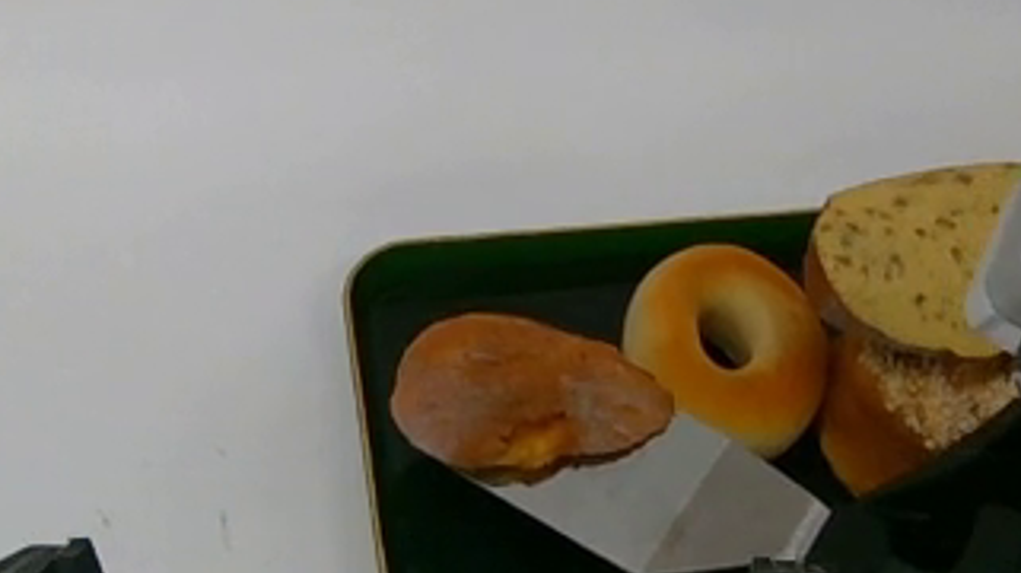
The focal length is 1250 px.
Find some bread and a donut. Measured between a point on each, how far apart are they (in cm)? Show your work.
Bread: at (510, 399), depth ≈ 42.2 cm
Donut: at (723, 323), depth ≈ 50.3 cm
Offset across the image ≈ 9.5 cm
Depth offset = 50.3 - 42.2 = 8.1 cm
Total distance = √(offset across the image² + depth offset²) = √(9.5² + 8.1²) = 12.5 cm
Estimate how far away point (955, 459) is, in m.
0.350
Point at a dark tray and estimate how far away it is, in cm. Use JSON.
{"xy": [469, 568], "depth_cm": 47.5}
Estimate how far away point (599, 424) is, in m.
0.423
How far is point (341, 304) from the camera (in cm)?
53.8
